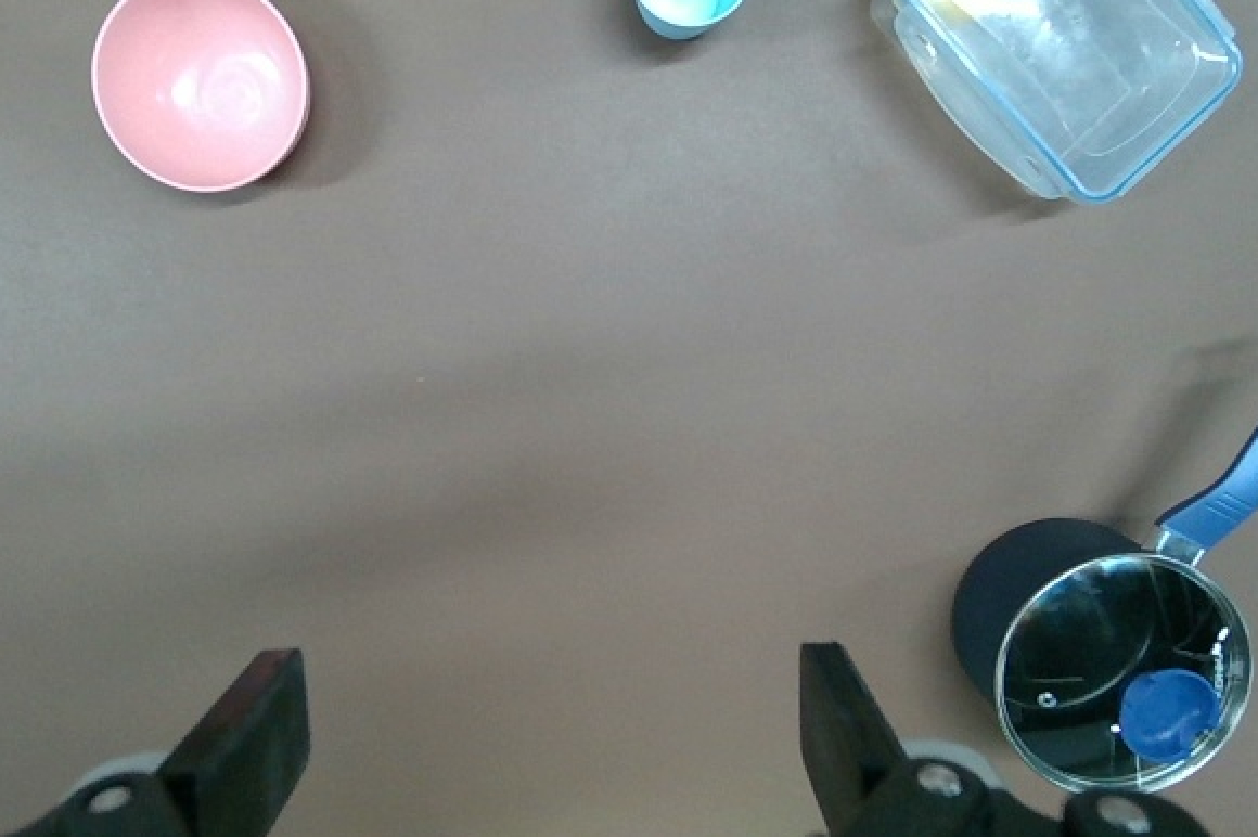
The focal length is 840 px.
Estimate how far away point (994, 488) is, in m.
0.620
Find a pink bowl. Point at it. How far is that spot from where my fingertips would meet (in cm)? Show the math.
Where the fingertips would meet: pixel (557, 655), depth ≈ 16.4 cm
Pink bowl: pixel (200, 76), depth ≈ 56.0 cm
Ahead = object depth − fingertip depth = 56.0 − 16.4 = 39.6 cm
Right of the fingertips ≈ -26.6 cm
Down from the fingertips ≈ -24.4 cm
Total distance = √(ahead² + right² + down²) = √(39.6² + (-26.6)² + (-24.4)²) = 53.6 cm
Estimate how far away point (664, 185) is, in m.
0.586
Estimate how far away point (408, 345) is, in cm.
59.9
